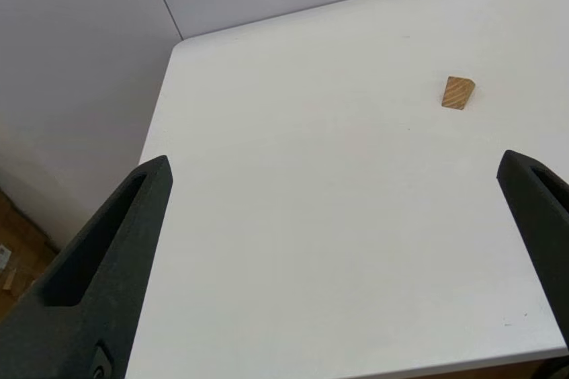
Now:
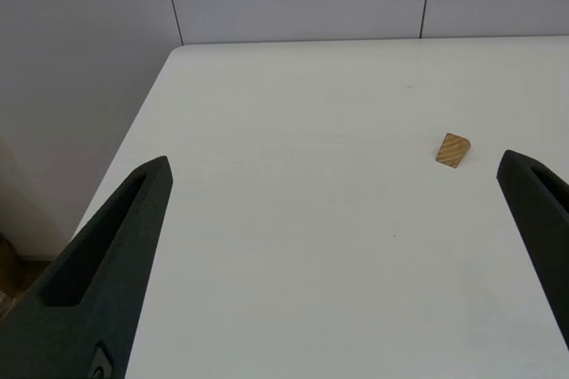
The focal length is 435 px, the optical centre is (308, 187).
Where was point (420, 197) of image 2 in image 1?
[430, 145]
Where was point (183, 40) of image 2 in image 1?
[181, 34]
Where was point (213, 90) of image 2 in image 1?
[217, 78]
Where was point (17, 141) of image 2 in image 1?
[52, 161]
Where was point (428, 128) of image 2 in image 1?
[431, 74]
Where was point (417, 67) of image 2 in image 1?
[412, 14]
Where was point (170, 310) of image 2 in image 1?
[214, 290]
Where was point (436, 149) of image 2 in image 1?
[441, 94]
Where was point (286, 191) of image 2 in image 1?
[301, 163]
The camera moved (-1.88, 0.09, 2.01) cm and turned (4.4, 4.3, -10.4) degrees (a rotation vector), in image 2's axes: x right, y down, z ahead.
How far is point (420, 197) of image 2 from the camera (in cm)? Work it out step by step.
Match in image 1: (430, 145)
Lens distortion: small
Corrected for the turn = (430, 145) rotated by (-4.4, -4.3, 10.4) degrees = (398, 198)
Shift in x = 398 - 420 = -22 px
Pixels from centre = 398 - 308 = 90 px
Depth = (focal length × move right - pixels from centre × move ahead) / shift = (435 × (-1.88) - 90 × 2.01) / (-22) = (-817.8 - 180.9) / (-22) = -998.7 / (-22) = 45.4 cm
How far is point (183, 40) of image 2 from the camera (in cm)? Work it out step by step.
Match in image 1: (181, 34)
Lens distortion: small
Corrected for the turn = (181, 34) rotated by (-4.4, -4.3, 10.4) degrees = (176, 44)
Shift in x = 176 - 183 = -7 px, too small to triangulate
Depth ≈ 72.3 cm
